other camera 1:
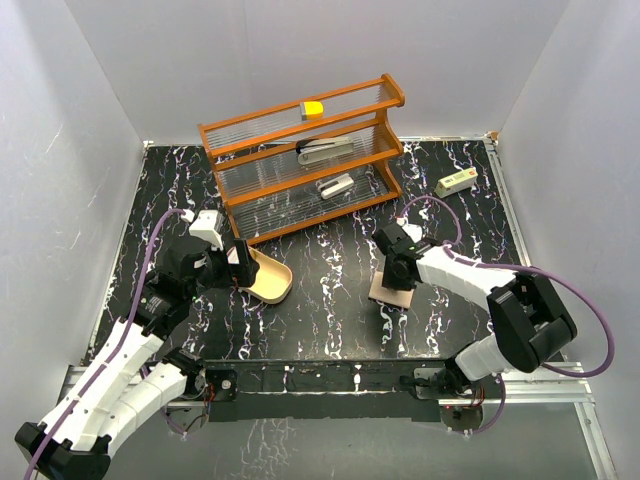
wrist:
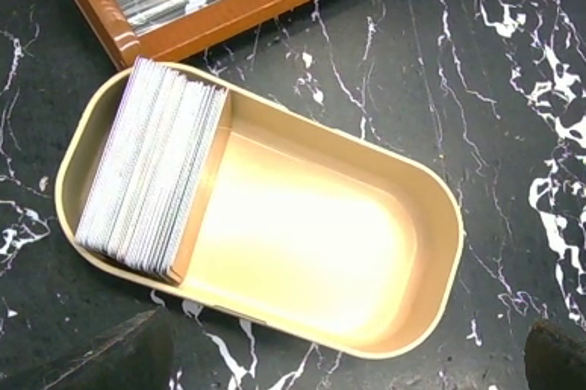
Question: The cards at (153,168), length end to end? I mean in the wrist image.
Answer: about 8.6 centimetres

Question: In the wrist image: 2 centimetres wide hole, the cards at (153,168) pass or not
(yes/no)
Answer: no

